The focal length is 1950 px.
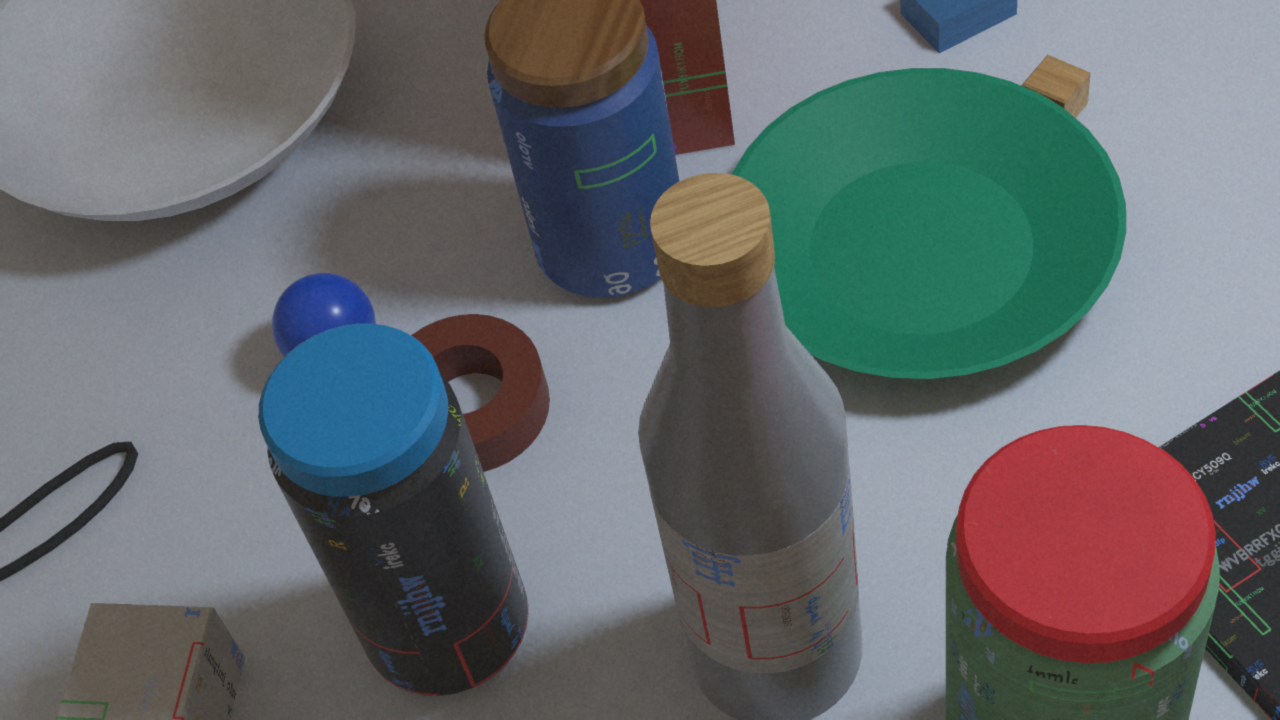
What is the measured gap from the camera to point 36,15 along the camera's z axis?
0.866m

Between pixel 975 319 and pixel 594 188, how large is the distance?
15.3cm

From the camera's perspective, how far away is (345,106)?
852mm

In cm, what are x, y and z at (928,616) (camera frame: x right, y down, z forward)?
(9.9, 8.8, 67.2)

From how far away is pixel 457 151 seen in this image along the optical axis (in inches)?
32.60

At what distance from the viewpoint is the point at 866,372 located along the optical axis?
27.83 inches

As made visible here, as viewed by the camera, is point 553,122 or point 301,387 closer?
point 301,387

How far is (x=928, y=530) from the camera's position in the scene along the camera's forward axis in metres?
0.692

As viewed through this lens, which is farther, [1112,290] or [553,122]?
[1112,290]

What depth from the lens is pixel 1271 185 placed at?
2.501 feet

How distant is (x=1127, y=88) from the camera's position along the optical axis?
80.1cm

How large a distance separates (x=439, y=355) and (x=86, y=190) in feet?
0.637

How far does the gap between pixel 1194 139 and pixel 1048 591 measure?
0.325 metres

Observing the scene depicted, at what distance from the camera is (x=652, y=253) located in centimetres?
75.2

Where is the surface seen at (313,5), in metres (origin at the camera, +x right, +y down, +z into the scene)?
(-0.143, -0.156, 0.857)

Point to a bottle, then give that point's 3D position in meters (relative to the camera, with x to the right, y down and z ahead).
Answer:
(748, 467), at (0.030, 0.029, 0.535)

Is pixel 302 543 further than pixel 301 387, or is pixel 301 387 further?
pixel 302 543

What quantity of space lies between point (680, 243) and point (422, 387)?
0.123 m
